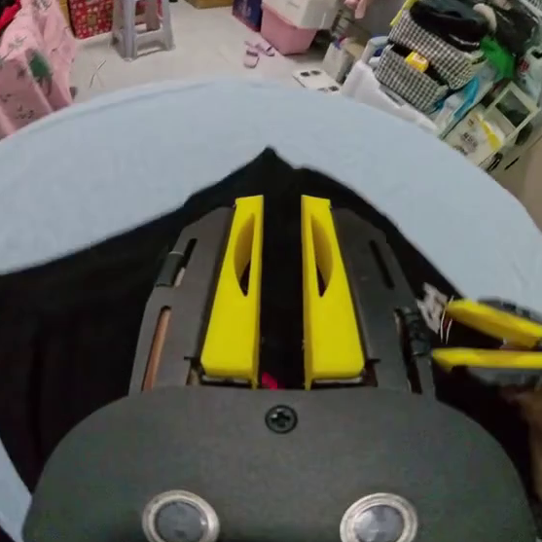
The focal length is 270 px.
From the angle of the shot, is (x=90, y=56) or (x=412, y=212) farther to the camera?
(x=90, y=56)

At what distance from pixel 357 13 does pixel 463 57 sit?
31.35 inches

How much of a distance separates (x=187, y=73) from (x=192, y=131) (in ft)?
4.539

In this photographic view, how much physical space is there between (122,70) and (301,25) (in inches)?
42.57

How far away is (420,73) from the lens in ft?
2.420

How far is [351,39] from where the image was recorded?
1.241 metres

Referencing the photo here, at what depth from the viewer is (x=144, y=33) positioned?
3.583ft

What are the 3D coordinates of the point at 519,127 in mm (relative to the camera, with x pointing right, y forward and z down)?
(1282, 921, -644)

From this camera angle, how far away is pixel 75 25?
1.028 metres

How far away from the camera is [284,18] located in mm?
1202

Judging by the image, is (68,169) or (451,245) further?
(451,245)

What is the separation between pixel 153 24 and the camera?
1079mm

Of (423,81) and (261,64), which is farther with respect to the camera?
(261,64)

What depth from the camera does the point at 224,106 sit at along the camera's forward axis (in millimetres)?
264

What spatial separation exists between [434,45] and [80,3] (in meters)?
2.015

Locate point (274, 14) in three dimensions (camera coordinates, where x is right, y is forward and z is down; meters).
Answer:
(0.011, 1.231, -1.590)

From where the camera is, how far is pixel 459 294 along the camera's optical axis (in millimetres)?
272

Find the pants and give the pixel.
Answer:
(73, 333)
